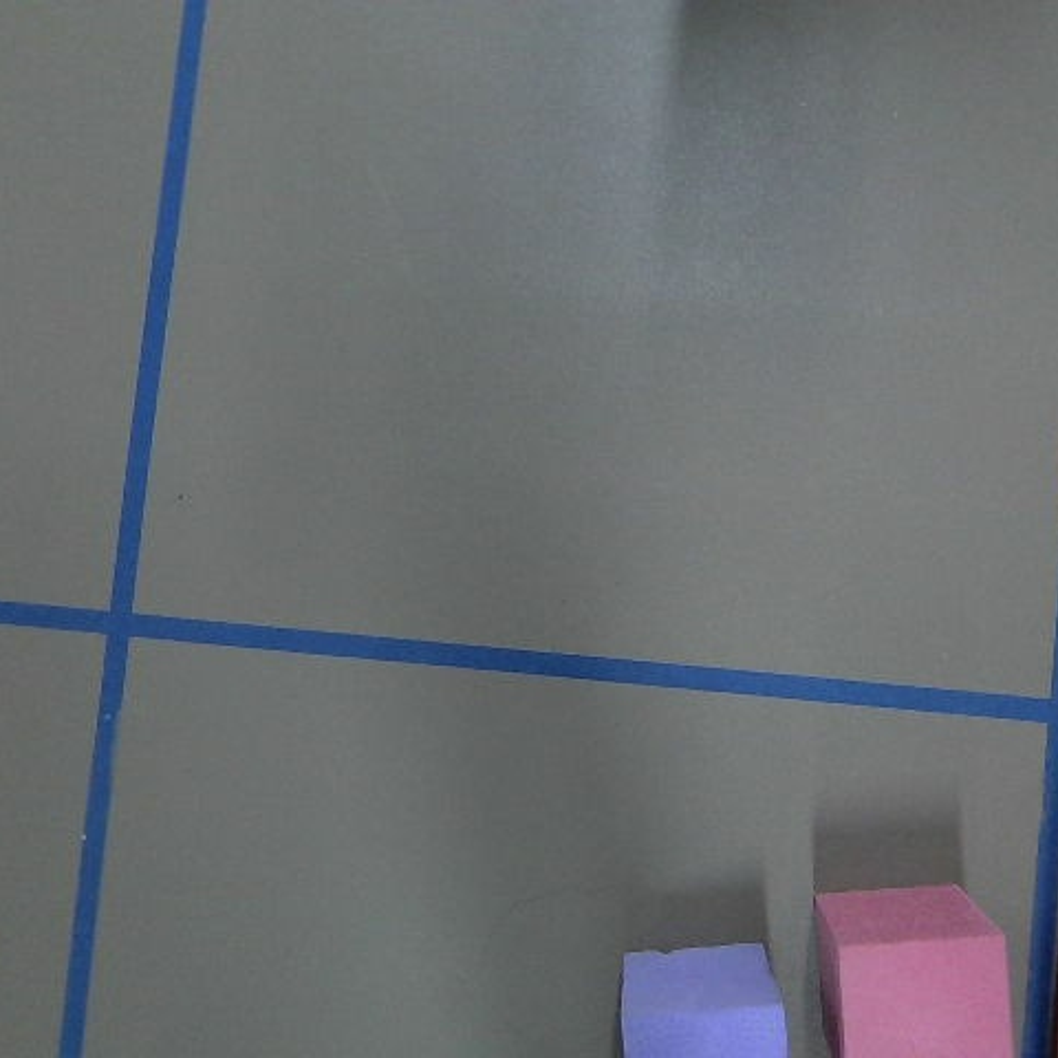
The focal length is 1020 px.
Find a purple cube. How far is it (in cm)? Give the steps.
Position in the image: (704, 1003)
Endpoints: (620, 1000), (781, 1000)
Size in pixels = 781 - 620 = 161 px
Real size ~ 6.0 cm
Depth = focal length * real size / size in pixels = 1020 * 6.0 / 161 = 38.0 cm
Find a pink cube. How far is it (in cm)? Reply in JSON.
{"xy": [913, 970], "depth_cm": 36.3}
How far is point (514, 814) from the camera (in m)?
0.432
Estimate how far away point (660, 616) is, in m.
0.432
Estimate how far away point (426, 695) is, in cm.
43.5
